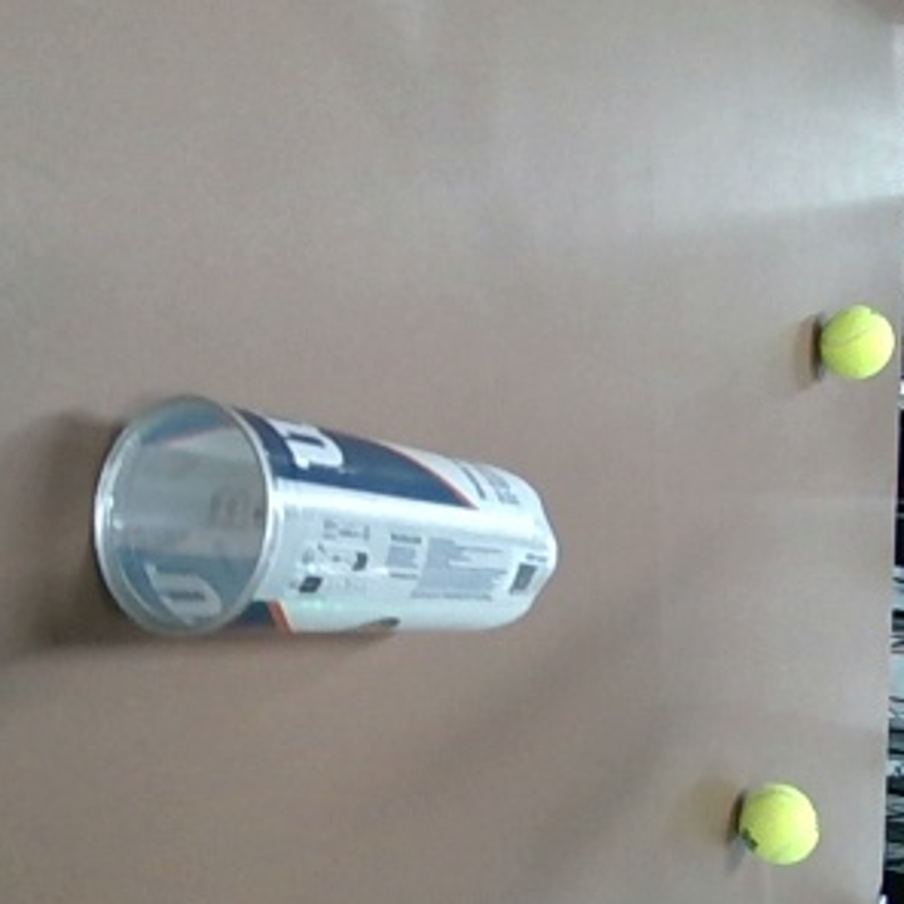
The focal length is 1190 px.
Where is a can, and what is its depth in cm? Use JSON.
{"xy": [264, 560], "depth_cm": 38.5}
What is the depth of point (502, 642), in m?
0.645
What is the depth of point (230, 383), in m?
0.447
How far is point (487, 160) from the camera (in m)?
0.591
